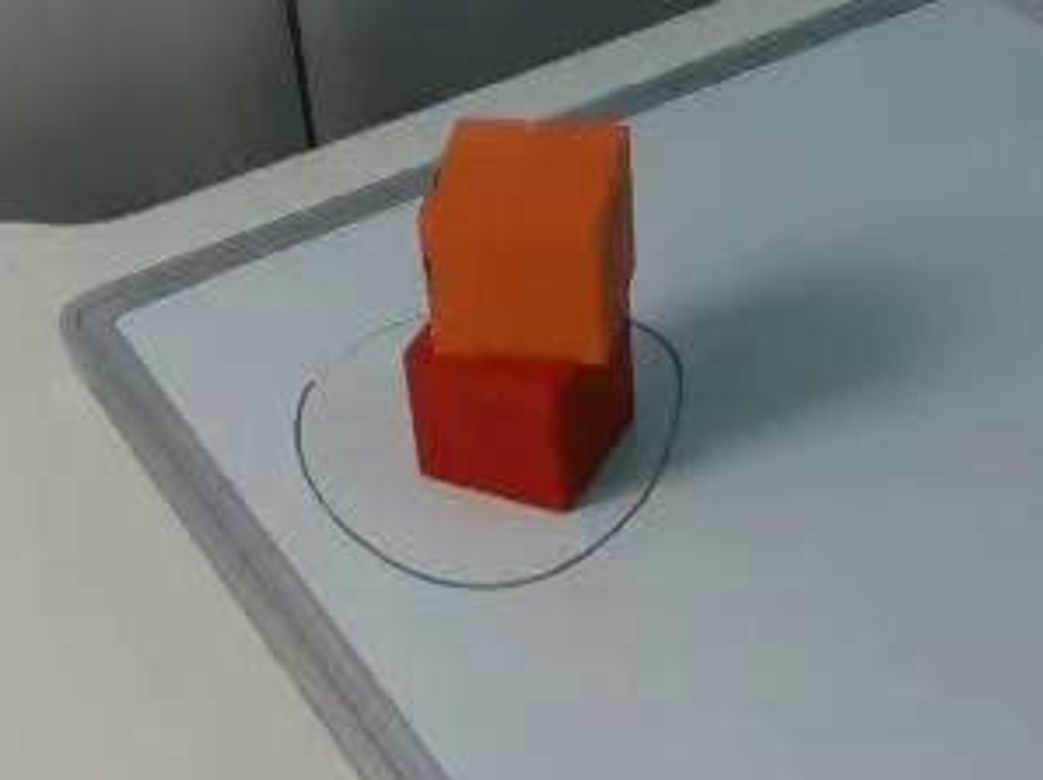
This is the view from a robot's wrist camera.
Edge to edge, how wide is the orange cube at pixel (526, 232)?
(a) 0.081 m
(b) 0.057 m
-> b
depth from camera for the red cube at pixel (516, 424)
(a) 0.612 m
(b) 0.407 m
-> a
